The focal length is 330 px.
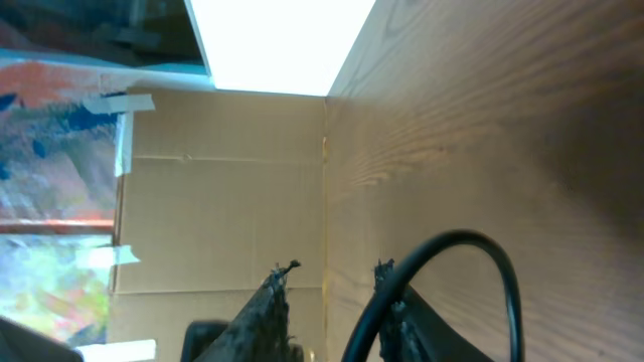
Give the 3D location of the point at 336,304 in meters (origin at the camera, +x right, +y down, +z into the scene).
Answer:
(0.045, 0.324, 0.846)

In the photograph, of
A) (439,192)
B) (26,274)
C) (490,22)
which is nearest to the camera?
(490,22)

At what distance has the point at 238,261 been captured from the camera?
3.117 feet

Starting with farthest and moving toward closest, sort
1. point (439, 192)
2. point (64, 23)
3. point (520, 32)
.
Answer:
point (64, 23)
point (439, 192)
point (520, 32)

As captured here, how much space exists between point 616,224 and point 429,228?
0.22 metres

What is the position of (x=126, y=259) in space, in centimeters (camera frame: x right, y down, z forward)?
(-53.3, 22.3, 89.7)

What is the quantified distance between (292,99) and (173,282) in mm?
646

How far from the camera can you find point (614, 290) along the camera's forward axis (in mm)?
193

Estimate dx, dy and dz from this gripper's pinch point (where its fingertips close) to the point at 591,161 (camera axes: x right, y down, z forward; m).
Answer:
(0.175, -0.046, 0.113)

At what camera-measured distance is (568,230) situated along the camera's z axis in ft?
0.73

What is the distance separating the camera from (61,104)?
0.91 metres

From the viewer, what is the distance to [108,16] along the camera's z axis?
38.02 inches

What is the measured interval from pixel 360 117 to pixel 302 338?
0.67 m

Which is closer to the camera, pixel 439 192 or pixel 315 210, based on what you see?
pixel 439 192

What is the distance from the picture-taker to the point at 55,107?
2.982 ft

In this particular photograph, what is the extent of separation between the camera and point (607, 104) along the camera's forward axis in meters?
0.20

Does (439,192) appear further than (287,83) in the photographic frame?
No

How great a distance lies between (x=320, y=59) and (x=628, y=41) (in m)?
0.72

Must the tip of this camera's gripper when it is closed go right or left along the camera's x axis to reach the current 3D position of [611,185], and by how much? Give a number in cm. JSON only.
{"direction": "right", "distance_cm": 17.7}

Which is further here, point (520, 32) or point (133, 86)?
point (133, 86)

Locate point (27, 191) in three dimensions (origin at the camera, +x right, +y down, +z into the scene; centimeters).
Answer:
(-78.6, 3.3, 87.2)

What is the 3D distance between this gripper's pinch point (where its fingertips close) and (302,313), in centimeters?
94.5

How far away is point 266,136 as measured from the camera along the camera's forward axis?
1009 mm

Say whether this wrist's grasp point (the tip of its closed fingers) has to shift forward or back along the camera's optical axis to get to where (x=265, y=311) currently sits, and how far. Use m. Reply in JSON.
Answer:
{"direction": "back", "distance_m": 0.019}

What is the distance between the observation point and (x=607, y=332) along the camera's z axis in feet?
0.64

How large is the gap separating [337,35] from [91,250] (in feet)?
2.82

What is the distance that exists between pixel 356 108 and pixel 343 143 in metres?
0.13
